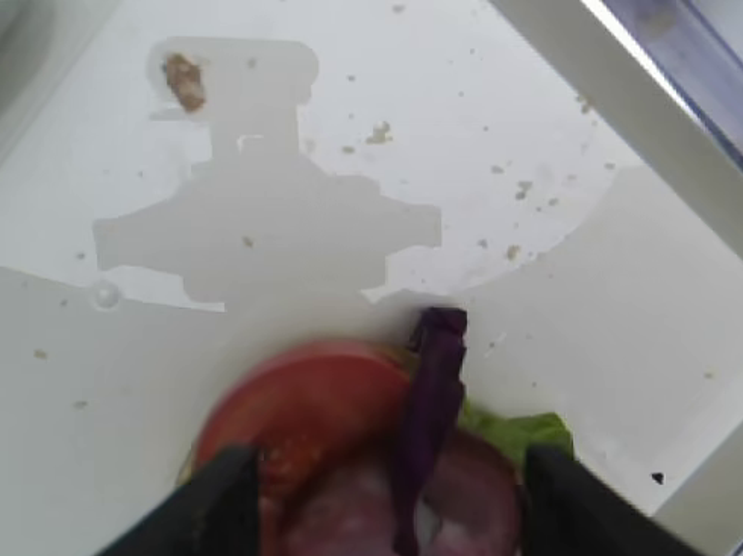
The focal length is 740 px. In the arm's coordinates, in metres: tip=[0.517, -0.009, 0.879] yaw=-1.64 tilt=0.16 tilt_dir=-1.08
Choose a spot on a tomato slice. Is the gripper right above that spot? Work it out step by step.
Tomato slice: at (296, 417)
Where the gripper would land: (357, 386)
Error right in the picture: about -0.015 m
Error up in the picture: about -0.007 m
Picture right, in the arm's axes = (cos(yaw), sin(yaw)) = (cos(-1.64), sin(-1.64)) = (-0.069, -0.998)
Picture up, in the arm's axes = (-sin(yaw), cos(yaw)) = (0.998, -0.069)
Move = error right * picture right + error up * picture up = -0.015 * (-0.069, -0.998) + (-0.007) * (0.998, -0.069) = (-0.006, 0.015) m
New position = tip + move = (0.517, -0.009) + (-0.006, 0.015) = (0.511, 0.006) m
Distance to move = sqrt((-0.006)^2 + 0.015^2) = 0.016 m
Lined up (within 0.02 m)? 0.016 < 0.02, so yes
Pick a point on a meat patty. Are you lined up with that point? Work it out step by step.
Meat patty: at (357, 531)
Where the gripper would land: (357, 386)
Error right in the picture: about -0.002 m
Error up in the picture: about -0.034 m
Picture right, in the arm's axes = (cos(yaw), sin(yaw)) = (cos(-1.64), sin(-1.64)) = (-0.069, -0.998)
Picture up, in the arm's axes = (-sin(yaw), cos(yaw)) = (0.998, -0.069)
Move = error right * picture right + error up * picture up = -0.002 * (-0.069, -0.998) + (-0.034) * (0.998, -0.069) = (-0.034, 0.004) m
New position = tip + move = (0.517, -0.009) + (-0.034, 0.004) = (0.483, -0.005) m
Distance to move = sqrt((-0.034)^2 + 0.004^2) = 0.034 m
Lined up (within 0.02 m)? 0.034 >= 0.02, so no
